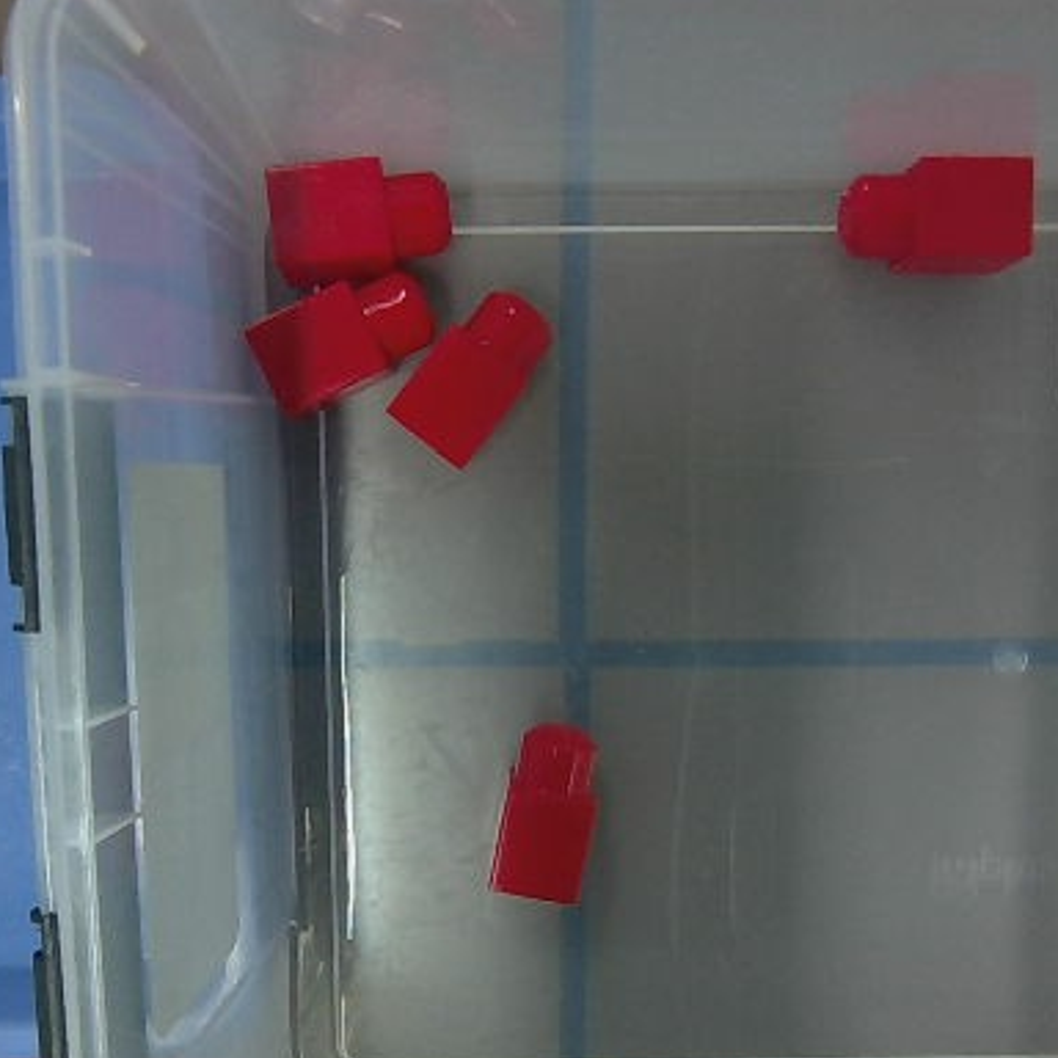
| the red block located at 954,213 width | 35mm |
